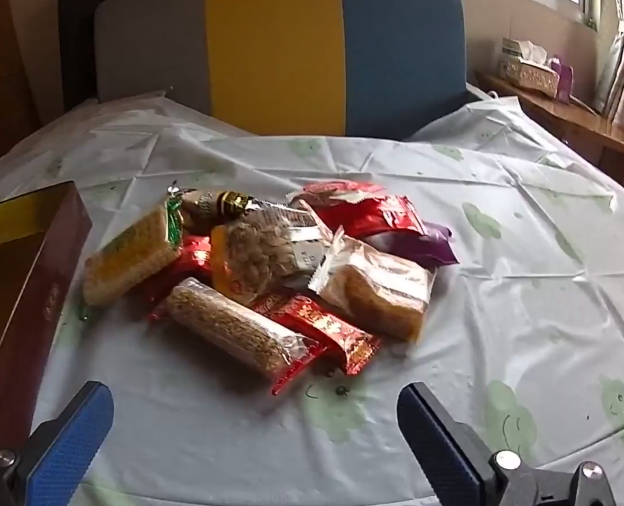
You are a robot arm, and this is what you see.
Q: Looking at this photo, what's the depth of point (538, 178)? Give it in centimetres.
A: 45.6 cm.
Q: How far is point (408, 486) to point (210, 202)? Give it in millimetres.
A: 246 mm.
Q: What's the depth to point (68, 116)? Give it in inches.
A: 29.3 in.
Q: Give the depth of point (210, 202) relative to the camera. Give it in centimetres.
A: 27.6 cm.
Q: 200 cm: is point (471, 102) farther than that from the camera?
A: No.
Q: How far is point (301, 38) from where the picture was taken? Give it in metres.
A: 0.841 m.
